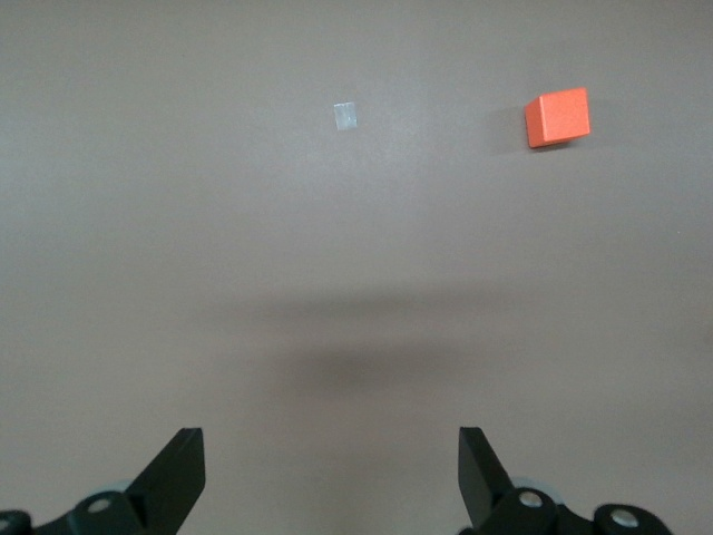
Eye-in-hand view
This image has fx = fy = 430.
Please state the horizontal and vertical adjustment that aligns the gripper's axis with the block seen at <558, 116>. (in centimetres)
Go 21.9 centimetres to the right and 20.1 centimetres up.
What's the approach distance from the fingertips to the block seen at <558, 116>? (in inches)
Roughly 12.1 inches ahead of the tips.
